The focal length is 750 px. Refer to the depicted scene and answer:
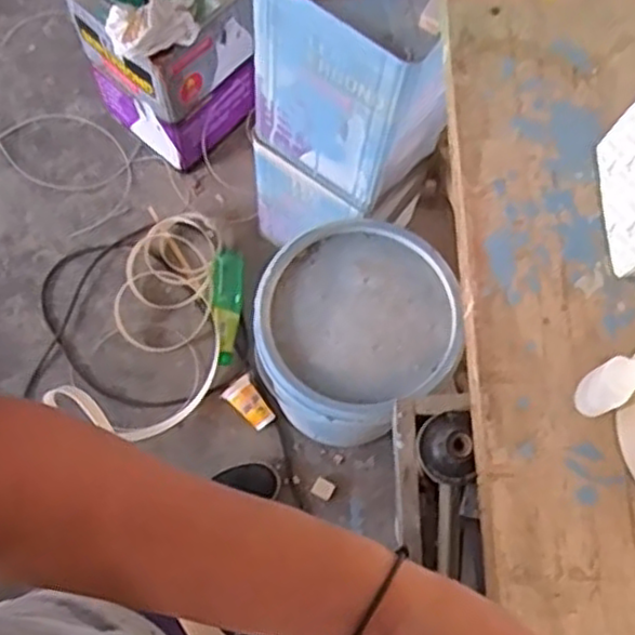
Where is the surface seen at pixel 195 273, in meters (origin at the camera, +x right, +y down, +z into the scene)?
(-0.238, -0.082, 1.477)

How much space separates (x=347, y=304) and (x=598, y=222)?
51.6 centimetres

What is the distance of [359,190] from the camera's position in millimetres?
1138

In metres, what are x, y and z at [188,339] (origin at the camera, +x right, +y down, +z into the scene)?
(-0.250, 0.046, 1.460)

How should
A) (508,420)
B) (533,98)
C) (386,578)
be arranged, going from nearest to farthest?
1. (386,578)
2. (508,420)
3. (533,98)

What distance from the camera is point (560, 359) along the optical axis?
58.9cm

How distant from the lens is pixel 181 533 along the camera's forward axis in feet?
1.039

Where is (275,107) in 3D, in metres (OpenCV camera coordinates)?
(-0.061, -0.300, 1.112)

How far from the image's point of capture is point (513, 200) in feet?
2.052

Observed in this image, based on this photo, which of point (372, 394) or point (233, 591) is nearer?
point (233, 591)

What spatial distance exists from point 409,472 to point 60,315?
937 millimetres

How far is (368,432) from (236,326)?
0.321 m

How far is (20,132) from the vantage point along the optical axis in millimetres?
1594

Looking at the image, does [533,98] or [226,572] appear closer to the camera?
[226,572]

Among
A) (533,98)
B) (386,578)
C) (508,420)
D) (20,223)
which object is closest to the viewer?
(386,578)

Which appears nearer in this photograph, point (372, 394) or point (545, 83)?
point (545, 83)

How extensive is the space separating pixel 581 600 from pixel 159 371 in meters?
1.028

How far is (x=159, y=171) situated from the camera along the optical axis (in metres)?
1.578

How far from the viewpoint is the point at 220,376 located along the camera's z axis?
1.428 m

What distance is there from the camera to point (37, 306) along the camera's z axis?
1450 millimetres

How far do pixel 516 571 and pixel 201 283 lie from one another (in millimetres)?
1031

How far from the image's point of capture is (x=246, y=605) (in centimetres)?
32.0

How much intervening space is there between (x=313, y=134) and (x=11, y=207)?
748 mm
